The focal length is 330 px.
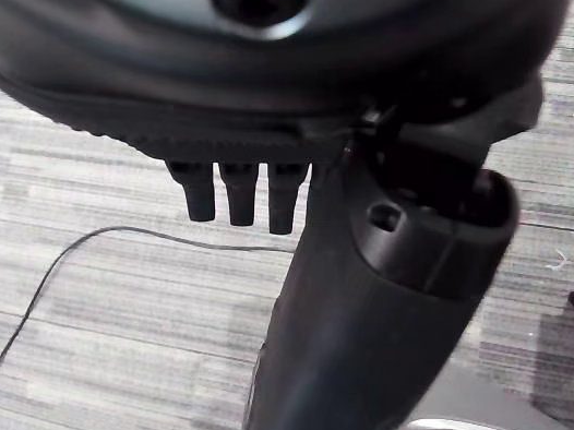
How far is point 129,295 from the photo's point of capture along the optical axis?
621 mm

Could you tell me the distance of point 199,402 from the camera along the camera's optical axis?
576 mm

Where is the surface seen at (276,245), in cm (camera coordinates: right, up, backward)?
(-2.1, -5.7, -60.7)

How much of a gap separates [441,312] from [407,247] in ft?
0.054

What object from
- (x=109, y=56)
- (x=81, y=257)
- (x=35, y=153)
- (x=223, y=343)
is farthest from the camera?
(x=35, y=153)

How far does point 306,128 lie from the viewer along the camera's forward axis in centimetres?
6.0

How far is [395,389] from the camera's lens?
0.074 meters

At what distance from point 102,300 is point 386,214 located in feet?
2.306

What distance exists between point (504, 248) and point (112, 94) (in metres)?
0.075

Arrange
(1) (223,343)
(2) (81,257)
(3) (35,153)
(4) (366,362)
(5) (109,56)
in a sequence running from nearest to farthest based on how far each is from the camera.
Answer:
(5) (109,56) < (4) (366,362) < (1) (223,343) < (2) (81,257) < (3) (35,153)

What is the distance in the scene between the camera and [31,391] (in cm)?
61.0

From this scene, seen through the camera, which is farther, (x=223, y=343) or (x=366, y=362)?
(x=223, y=343)

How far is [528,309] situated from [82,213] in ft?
2.750

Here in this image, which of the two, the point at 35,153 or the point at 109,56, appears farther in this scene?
the point at 35,153

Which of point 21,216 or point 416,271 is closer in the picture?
point 416,271

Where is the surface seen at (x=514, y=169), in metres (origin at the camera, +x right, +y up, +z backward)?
(0.384, 0.075, -0.573)

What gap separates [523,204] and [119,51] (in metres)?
0.663

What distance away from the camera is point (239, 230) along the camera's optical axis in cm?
61.9

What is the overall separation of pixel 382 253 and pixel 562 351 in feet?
2.183

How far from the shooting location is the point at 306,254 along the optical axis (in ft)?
0.279

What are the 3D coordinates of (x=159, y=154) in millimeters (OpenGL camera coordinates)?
(-32, 15, -83)

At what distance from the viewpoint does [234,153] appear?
78 millimetres

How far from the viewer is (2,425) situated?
604 mm
